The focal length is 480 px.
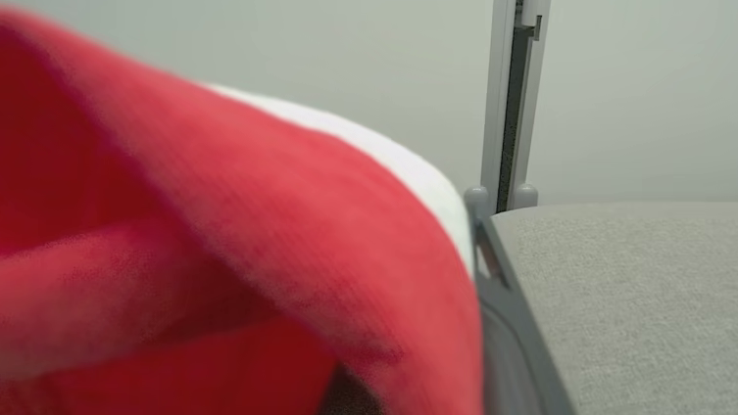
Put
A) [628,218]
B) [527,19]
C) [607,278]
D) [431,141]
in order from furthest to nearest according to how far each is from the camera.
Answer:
1. [431,141]
2. [527,19]
3. [628,218]
4. [607,278]

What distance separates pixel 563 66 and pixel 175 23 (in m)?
0.515

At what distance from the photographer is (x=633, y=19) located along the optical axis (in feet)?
1.985

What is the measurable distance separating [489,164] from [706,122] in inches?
13.85

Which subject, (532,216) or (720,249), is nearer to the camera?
(720,249)

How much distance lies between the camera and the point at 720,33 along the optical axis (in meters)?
0.605

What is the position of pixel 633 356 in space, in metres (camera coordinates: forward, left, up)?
(0.273, -0.161, -0.093)

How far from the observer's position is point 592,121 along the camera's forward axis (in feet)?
2.240

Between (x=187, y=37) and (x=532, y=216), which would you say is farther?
(x=187, y=37)

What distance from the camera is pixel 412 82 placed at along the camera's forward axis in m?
0.664

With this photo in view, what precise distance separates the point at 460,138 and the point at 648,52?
0.984 ft

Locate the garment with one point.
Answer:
[218,254]

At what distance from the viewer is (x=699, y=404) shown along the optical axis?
236 millimetres

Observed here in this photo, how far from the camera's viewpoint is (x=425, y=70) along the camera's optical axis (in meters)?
0.655

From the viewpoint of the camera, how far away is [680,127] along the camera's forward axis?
680mm

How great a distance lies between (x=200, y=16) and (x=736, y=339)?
65.5 cm

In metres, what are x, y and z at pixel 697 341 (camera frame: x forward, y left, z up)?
(0.273, -0.205, -0.086)

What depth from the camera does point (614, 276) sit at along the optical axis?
0.341 m
